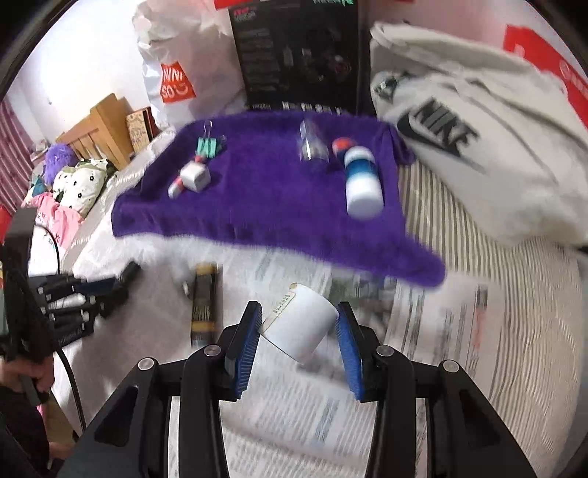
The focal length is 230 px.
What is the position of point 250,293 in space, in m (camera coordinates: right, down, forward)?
(-0.041, 0.038, 0.189)

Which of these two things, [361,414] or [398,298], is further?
[398,298]

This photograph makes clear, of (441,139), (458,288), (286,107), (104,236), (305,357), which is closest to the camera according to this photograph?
(305,357)

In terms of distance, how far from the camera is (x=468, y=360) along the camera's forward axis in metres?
0.131

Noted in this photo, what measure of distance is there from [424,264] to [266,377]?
5.96 inches

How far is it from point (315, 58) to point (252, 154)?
7.26 inches

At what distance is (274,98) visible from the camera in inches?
13.26

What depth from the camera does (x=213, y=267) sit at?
0.651ft

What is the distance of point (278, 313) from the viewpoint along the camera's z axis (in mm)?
100

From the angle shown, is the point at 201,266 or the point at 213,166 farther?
the point at 213,166

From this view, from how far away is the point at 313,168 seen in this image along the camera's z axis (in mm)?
246

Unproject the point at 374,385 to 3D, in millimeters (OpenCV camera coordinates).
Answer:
(26, 45, 63)

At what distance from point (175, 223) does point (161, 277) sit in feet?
0.196

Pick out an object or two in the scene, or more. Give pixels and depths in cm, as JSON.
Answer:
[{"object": "white cylindrical bottle", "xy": [299, 324], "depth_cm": 9.6}]

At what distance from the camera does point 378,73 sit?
249 millimetres

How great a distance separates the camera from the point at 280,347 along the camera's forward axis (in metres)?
0.092

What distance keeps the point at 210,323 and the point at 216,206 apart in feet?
0.439

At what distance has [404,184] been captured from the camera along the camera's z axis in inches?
9.62
